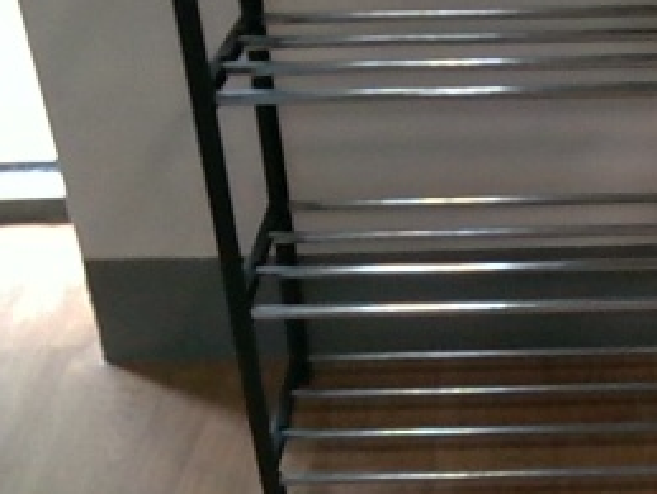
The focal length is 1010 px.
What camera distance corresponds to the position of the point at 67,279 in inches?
49.17

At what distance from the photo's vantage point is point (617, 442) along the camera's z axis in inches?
34.01

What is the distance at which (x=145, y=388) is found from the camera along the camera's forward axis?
102.6 cm

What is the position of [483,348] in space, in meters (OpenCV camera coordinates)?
(0.158, 0.104, 1.023)

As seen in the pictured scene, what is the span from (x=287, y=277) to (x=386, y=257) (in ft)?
0.32

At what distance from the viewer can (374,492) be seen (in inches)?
33.35

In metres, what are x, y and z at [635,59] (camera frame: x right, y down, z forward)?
(0.218, -0.134, 0.709)

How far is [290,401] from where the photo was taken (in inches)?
37.96

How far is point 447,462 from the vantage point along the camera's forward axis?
2.853ft

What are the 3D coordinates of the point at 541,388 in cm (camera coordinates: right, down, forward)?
(19.9, 13.3, 92.7)

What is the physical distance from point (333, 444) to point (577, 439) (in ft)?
0.72

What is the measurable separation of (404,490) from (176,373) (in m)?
0.30

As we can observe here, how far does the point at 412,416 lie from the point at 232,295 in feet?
0.84

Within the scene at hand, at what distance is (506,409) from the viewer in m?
0.93

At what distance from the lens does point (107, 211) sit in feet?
3.30

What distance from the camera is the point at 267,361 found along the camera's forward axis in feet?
3.31
